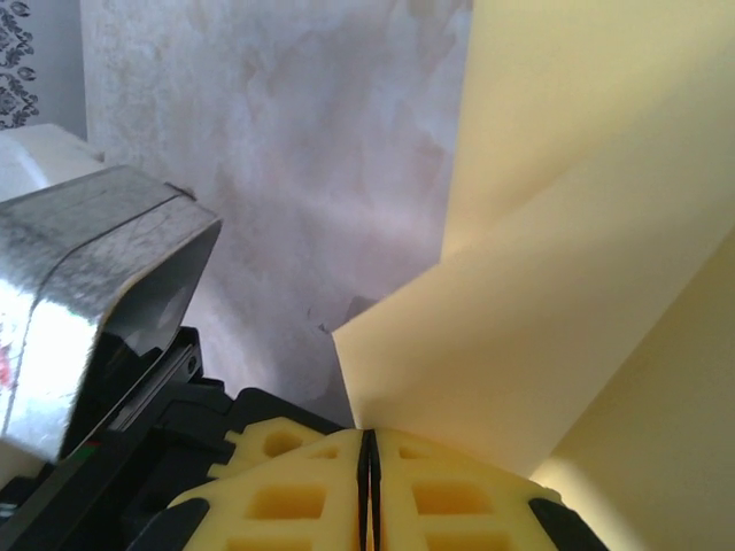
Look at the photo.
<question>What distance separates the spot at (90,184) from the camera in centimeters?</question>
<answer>7.9 centimeters</answer>
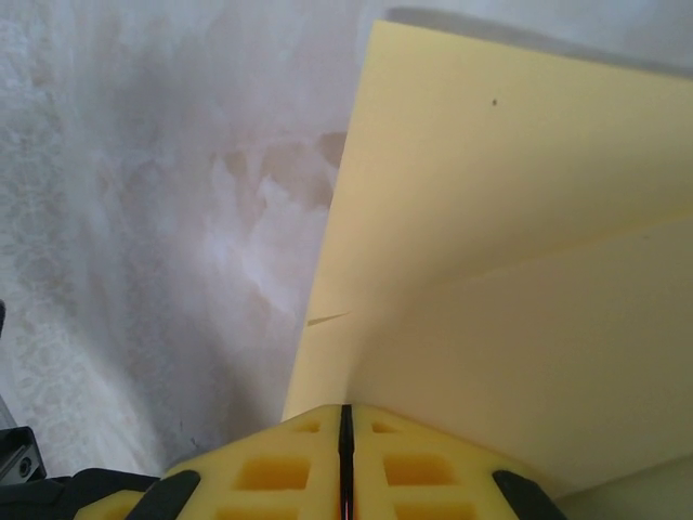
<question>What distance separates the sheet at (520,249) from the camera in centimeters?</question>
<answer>6.5 centimeters</answer>
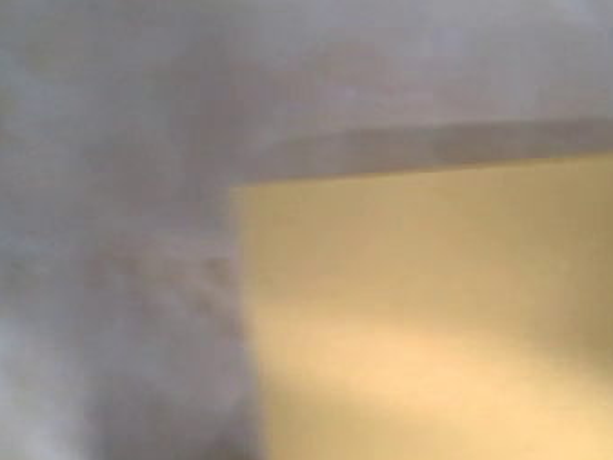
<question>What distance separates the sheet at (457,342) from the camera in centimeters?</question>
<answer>13.6 centimeters</answer>
